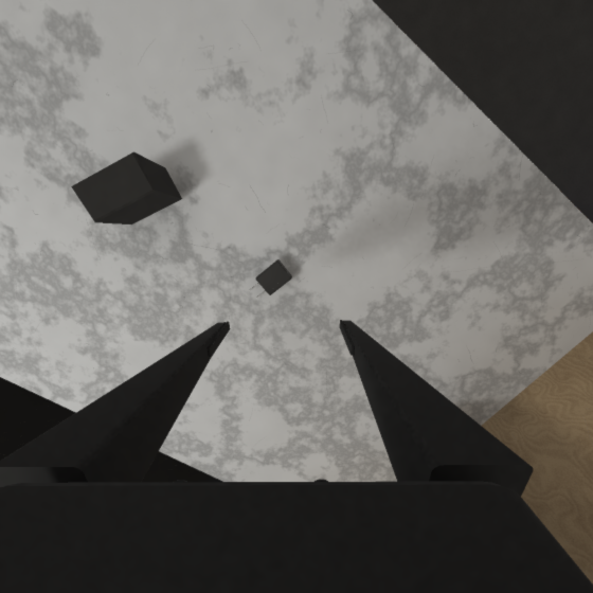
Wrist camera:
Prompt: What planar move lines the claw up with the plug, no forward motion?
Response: Left: 19 mm, up: 17 mm.

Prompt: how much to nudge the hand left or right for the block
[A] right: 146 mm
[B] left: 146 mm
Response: B

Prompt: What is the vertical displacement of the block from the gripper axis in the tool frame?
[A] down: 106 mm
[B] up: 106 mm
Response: B

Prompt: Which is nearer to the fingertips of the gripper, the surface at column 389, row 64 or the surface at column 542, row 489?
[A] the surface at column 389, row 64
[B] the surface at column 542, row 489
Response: A

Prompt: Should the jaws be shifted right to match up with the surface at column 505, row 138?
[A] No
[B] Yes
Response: B

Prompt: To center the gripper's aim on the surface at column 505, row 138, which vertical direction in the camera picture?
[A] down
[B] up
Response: B

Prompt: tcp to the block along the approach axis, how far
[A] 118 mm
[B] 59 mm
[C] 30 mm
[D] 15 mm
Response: B

